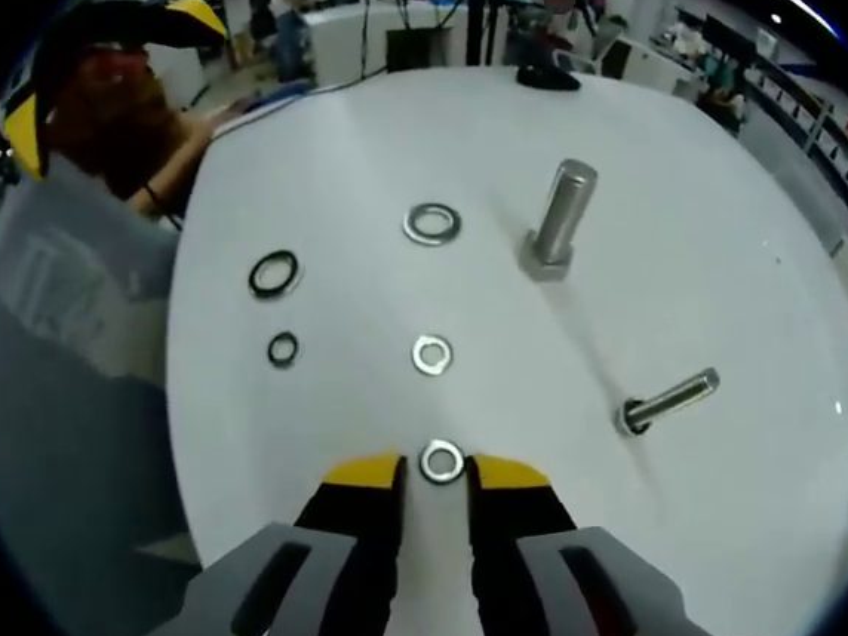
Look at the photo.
If this picture were rotated 90 degrees counterclockwise, which of the small upright bolt at pixel (669, 399) or the large upright bolt at pixel (562, 217) would be further left?
=> the large upright bolt
If the gripper ignored the item closer to the image's bottom edge, which of the small upright bolt at pixel (669, 399) or the large washer at pixel (432, 224) would it pick?
=> the large washer
If you stood behind the camera looking the way it points, which hand would be on the side of the large upright bolt at pixel (562, 217): right or left?
=> right
If the wrist rolled 180 degrees so the camera is upside down, would the small upright bolt at pixel (669, 399) show up to the right or left of the small washer at pixel (442, 463)?
=> left
If someone pokes the left side of the large washer at pixel (432, 224) from the camera's perspective, does it slide farther or closer with respect to the small upright bolt at pixel (669, 399)?
=> closer
Suppose the image is mirrored across its horizontal midline. Is the large upright bolt at pixel (562, 217) then right or left of centre?
=> right
